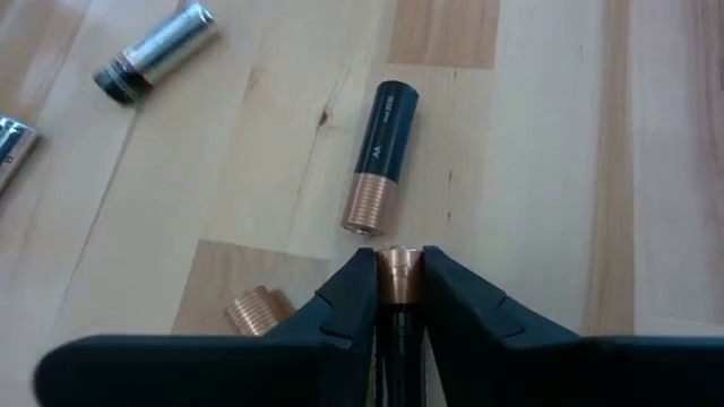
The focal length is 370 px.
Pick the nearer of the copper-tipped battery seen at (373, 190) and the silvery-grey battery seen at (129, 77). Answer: copper-tipped battery
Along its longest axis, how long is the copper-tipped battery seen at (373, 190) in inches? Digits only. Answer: 1.7
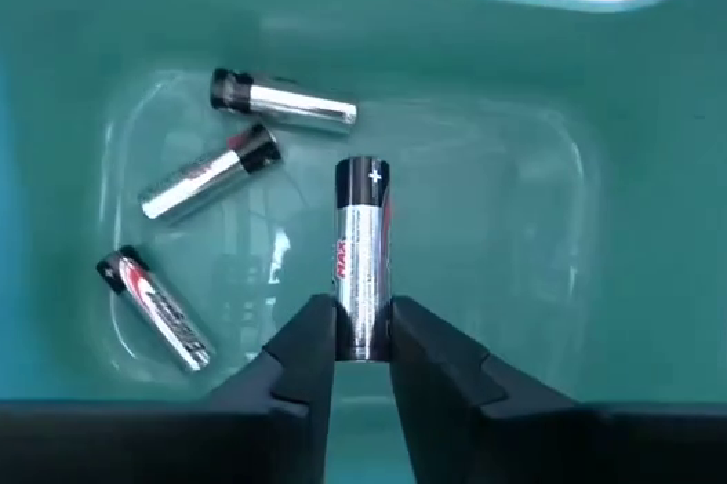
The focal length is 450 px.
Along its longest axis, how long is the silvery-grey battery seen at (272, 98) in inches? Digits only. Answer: 1.9
